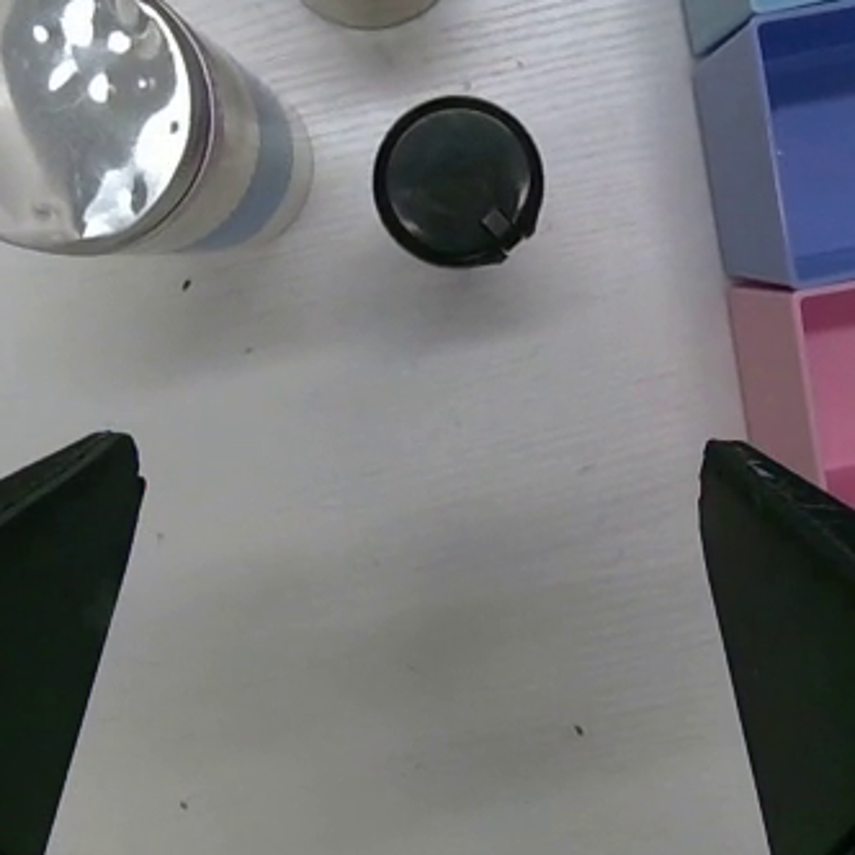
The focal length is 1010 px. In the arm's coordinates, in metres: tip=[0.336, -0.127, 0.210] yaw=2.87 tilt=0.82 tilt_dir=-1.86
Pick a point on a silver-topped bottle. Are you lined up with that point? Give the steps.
Silver-topped bottle: pixel (83, 124)
Going straight down, the gripper lands at: (427, 355)
Offset right in the picture: about -0.066 m
Offset up in the picture: about 0.056 m
Picture right, in the arm's axes = (cos(yaw), sin(yaw)) = (cos(2.87), sin(2.87)) = (-0.963, 0.268)
Picture up, in the arm's axes = (-sin(yaw), cos(yaw)) = (-0.268, -0.963)
Move = offset right * picture right + offset up * picture up = -0.066 * (-0.963, 0.268) + 0.056 * (-0.268, -0.963) = (0.049, -0.072) m
Target = tip + move = (0.336, -0.127) + (0.049, -0.072) = (0.385, -0.199) m
Length of the move = sqrt(0.049^2 + (-0.072)^2) = 0.087 m
Lined up (within 0.02 m)? 0.087 >= 0.02, so no
